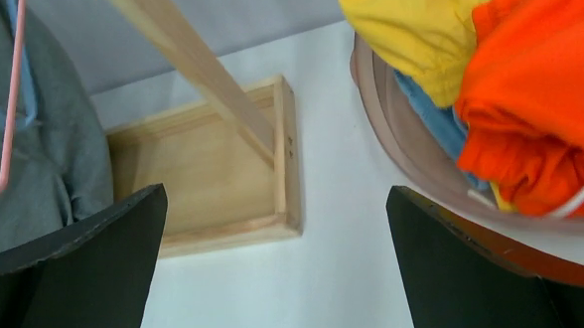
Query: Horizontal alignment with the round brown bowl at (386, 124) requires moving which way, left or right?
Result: right
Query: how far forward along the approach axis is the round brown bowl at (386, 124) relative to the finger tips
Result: 273 millimeters
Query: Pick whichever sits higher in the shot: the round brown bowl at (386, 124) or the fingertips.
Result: the round brown bowl at (386, 124)
